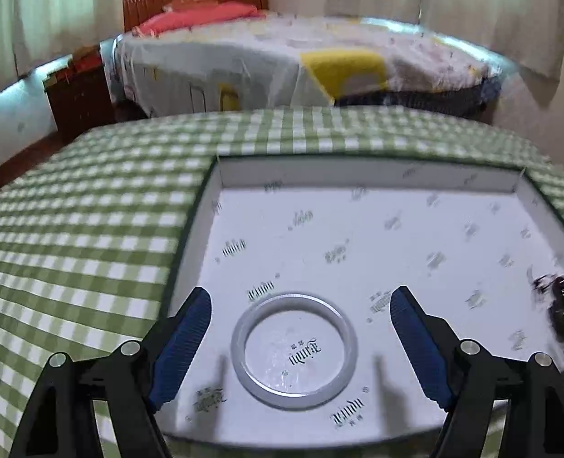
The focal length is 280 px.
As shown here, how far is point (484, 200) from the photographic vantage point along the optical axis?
0.760 feet

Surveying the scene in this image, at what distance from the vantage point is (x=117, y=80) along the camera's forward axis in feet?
5.248

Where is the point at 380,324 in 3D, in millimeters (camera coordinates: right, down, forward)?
(58, 57, 154)

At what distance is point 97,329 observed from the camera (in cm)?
15.1

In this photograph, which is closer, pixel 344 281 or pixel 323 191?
pixel 344 281

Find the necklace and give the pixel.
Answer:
(560, 317)

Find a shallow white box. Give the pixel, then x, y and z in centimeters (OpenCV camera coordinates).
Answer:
[346,180], at (5.7, -4.3, 24.0)

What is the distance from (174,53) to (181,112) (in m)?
0.206

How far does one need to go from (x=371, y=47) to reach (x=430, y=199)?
1.600 feet

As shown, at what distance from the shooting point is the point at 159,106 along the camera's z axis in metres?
1.004

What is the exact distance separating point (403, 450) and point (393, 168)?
0.218 m

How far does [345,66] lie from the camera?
1.412 feet

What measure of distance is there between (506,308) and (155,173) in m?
0.342

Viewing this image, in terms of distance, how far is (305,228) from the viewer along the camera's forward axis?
21.1 cm

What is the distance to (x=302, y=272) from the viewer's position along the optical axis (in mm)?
183

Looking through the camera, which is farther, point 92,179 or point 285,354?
point 92,179

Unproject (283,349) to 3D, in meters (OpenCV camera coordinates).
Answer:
(0.000, 0.067, 0.146)

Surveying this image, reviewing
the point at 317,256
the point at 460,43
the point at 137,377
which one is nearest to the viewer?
the point at 137,377

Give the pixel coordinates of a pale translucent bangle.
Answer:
(237, 346)

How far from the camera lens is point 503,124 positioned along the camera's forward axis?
1.158 m
